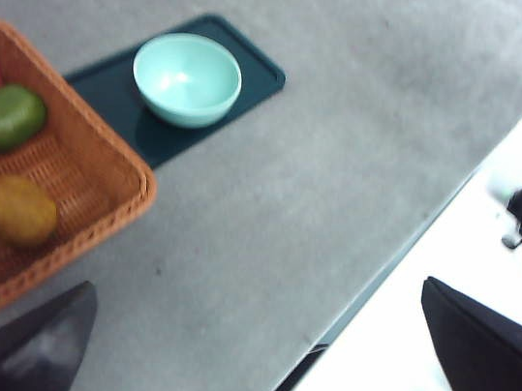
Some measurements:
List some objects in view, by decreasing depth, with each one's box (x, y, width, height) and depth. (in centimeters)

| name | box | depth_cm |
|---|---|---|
| mint green bowl | [133, 33, 108, 95] | 55.5 |
| dark teal tray | [66, 15, 220, 153] | 53.4 |

